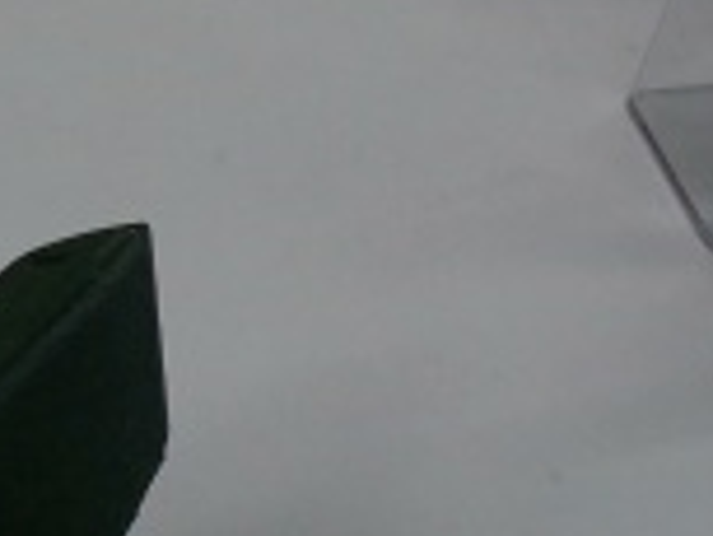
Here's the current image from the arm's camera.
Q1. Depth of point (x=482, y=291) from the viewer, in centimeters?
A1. 22.3 cm.

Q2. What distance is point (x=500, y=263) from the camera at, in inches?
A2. 9.0 in from the camera.

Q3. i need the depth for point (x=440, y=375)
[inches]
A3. The camera is 8.2 in from point (x=440, y=375).

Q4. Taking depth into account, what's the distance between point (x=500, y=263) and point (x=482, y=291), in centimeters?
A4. Best guess: 1.0 cm.

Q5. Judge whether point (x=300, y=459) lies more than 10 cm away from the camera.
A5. yes

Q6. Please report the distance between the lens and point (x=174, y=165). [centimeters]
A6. About 23.6 cm from the camera.

